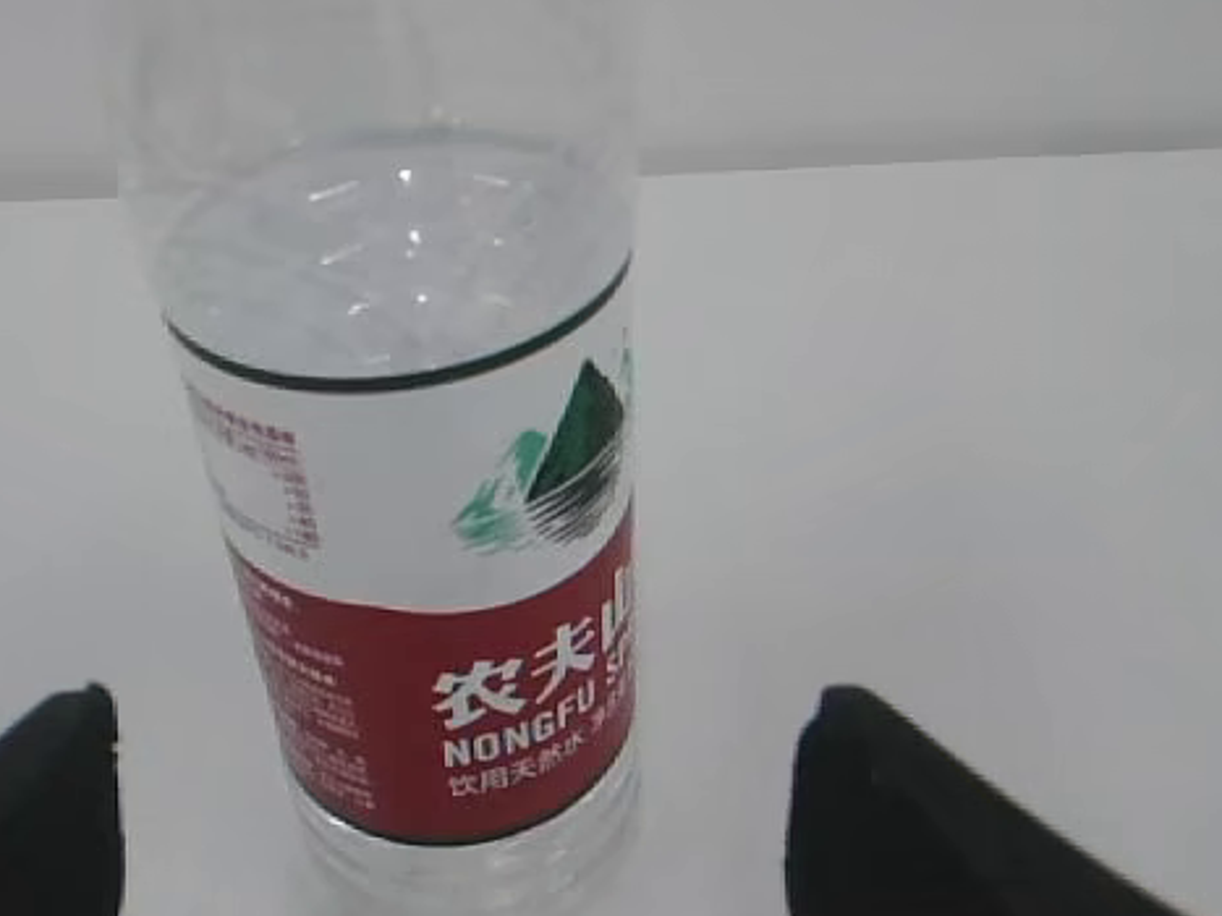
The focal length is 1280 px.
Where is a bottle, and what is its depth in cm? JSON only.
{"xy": [367, 85], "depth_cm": 43.4}
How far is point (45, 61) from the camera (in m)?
0.44
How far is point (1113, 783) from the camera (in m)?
0.24
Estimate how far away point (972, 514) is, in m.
0.30
